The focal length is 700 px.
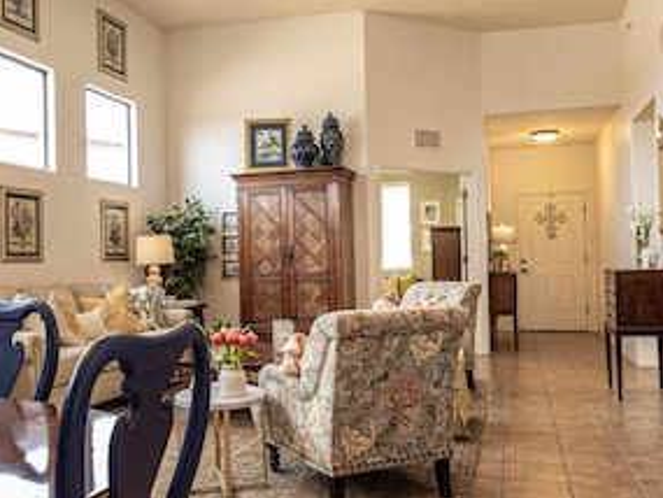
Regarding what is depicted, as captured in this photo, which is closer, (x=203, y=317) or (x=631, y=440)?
(x=631, y=440)

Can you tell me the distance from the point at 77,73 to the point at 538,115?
16.5 ft

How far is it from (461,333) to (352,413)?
2.02 ft

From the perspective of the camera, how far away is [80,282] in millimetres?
6136

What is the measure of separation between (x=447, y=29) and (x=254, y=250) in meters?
3.37

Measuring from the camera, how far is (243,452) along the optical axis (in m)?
3.96

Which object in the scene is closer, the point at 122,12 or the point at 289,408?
the point at 289,408

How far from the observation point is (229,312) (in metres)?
7.61

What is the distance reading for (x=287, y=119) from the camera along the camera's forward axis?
7644 mm

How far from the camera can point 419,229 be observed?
33.7 ft

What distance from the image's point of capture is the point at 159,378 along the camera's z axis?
99cm

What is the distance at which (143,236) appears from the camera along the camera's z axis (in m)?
6.93

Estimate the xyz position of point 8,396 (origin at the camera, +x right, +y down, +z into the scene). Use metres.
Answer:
(-0.99, 0.45, 2.02)

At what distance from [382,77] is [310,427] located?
5.31 metres

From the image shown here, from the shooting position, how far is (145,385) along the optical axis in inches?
37.9

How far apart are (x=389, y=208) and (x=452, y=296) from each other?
5.06 metres

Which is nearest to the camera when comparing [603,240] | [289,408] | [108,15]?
[289,408]

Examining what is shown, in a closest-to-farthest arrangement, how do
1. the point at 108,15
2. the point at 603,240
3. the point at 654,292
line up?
1. the point at 654,292
2. the point at 108,15
3. the point at 603,240

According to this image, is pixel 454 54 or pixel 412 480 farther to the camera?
pixel 454 54

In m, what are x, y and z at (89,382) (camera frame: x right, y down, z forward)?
(-0.30, 0.16, 0.83)

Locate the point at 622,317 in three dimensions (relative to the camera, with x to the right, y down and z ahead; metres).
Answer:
(2.11, 0.52, 5.40)

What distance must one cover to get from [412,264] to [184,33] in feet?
14.7

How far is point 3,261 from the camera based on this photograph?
16.9ft
